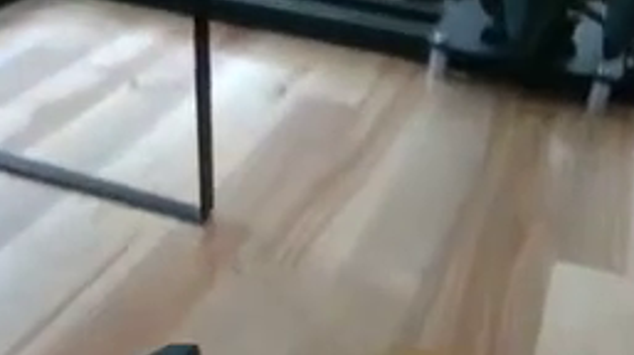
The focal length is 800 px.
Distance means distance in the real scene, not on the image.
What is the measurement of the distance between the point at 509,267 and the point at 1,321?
0.211 metres

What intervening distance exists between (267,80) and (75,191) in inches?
6.55

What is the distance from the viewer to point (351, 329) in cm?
31.1

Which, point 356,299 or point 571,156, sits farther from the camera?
point 571,156

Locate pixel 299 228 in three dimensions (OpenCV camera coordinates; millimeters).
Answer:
(-7, 24, 372)

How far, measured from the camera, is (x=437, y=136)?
46.1cm

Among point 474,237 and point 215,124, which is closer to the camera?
point 474,237

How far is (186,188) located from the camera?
1.296 ft

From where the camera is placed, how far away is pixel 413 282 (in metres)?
0.340

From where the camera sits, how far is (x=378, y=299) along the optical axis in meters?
0.328

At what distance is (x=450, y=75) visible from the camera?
0.543 meters

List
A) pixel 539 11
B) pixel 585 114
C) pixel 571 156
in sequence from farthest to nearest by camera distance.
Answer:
pixel 585 114 > pixel 571 156 > pixel 539 11

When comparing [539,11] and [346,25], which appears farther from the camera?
[346,25]

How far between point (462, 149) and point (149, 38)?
0.241 meters

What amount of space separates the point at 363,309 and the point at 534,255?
0.092m

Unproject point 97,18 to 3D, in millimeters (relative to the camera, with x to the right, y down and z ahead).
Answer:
(-156, -113, 593)

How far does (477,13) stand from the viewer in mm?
565

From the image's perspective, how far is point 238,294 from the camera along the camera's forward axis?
32.7 cm

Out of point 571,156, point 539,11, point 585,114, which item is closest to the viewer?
point 539,11

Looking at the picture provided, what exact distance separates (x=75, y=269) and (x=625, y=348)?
8.92 inches

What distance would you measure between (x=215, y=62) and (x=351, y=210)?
0.191 m

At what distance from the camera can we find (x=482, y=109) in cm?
49.9

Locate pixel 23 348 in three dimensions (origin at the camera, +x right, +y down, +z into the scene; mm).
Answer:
(-106, 62, 291)
